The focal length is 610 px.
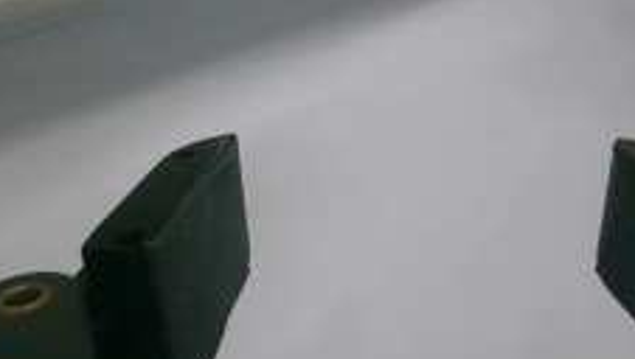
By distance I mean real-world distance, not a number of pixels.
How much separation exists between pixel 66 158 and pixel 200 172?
129mm

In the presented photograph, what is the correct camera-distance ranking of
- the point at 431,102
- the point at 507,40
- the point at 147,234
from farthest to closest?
the point at 507,40 → the point at 431,102 → the point at 147,234

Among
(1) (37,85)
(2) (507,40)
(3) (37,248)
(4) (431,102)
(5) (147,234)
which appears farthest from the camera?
(2) (507,40)

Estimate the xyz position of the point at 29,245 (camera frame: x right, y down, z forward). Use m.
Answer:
(-0.084, 0.020, 0.190)

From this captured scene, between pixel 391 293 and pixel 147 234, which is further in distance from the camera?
pixel 391 293

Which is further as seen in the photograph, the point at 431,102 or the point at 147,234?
the point at 431,102

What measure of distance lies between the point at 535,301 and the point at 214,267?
17.8 centimetres

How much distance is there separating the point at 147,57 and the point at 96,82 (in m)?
0.02

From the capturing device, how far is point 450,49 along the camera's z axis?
296mm

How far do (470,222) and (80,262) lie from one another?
0.14 m

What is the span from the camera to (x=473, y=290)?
230mm

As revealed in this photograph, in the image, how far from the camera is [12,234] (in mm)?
190

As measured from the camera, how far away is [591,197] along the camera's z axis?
0.908ft

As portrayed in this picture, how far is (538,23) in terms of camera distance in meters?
0.33

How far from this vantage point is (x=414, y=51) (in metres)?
0.29

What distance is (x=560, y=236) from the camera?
0.847 feet

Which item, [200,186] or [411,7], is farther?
[411,7]

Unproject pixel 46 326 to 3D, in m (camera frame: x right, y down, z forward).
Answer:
(-0.029, 0.016, 0.069)

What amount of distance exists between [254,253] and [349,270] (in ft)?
0.11

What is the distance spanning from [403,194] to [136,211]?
168 millimetres

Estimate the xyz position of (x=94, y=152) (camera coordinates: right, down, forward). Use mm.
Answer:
(-73, -9, 211)

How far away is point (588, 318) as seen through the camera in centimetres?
24.1

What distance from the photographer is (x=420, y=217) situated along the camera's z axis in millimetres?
240
